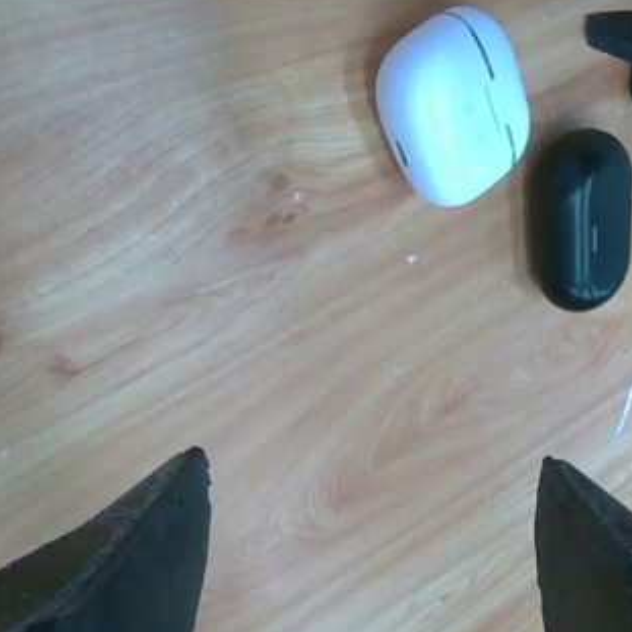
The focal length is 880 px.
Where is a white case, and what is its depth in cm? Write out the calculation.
Location: (452, 102)
Opposite edges: (417, 25), (493, 186)
Apparent span = sqrt((493 - 417)^2 + (186 - 25)^2) = 178 px
Physical span: about 5.3 cm
Distance from the camera = focal length * physical span / apparent span = 880 * 5.3 / 178 = 26.2 cm
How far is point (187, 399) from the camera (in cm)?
25.8
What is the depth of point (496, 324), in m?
0.327
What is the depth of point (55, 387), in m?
0.231
